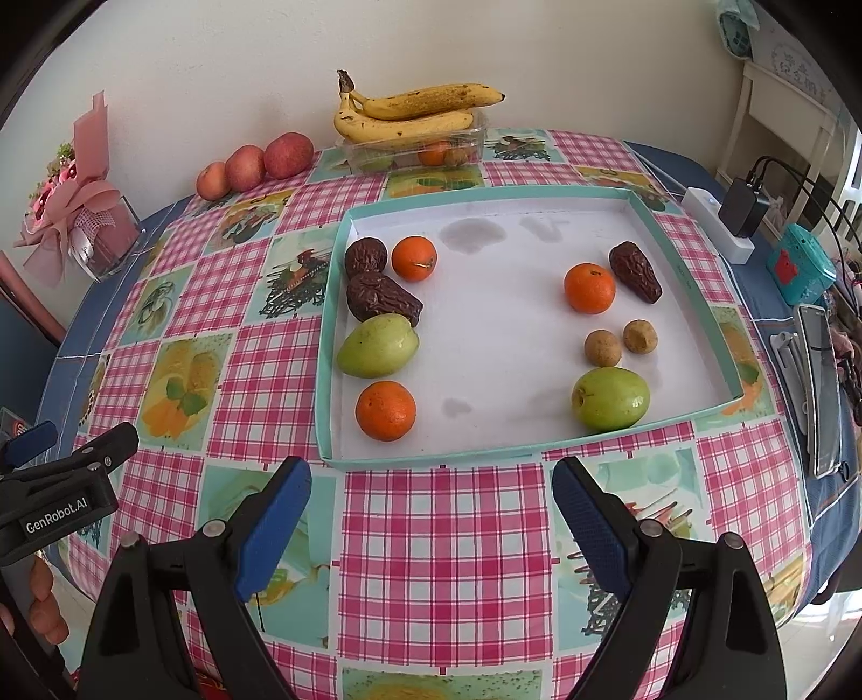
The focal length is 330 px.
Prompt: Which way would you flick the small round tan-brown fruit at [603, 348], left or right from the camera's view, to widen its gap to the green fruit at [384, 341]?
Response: right

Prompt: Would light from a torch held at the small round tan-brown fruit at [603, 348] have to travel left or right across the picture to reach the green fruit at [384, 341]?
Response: left

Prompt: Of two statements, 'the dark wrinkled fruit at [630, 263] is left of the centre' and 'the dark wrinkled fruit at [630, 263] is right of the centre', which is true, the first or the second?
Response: the second

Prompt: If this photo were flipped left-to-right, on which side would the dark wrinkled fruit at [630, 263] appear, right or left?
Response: left

